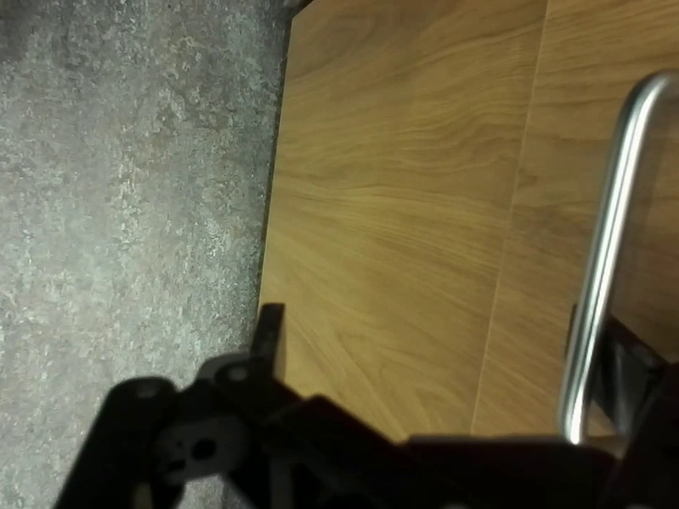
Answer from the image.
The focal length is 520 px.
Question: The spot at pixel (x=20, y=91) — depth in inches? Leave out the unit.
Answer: 28.4

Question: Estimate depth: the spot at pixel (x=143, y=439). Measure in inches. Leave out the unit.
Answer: 3.7

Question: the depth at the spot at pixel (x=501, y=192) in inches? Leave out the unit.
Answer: 11.6

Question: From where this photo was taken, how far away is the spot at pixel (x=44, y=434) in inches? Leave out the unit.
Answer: 32.0

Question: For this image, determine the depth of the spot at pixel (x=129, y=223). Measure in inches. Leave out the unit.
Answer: 31.8

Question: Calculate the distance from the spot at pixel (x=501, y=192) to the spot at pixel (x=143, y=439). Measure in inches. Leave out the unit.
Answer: 9.8

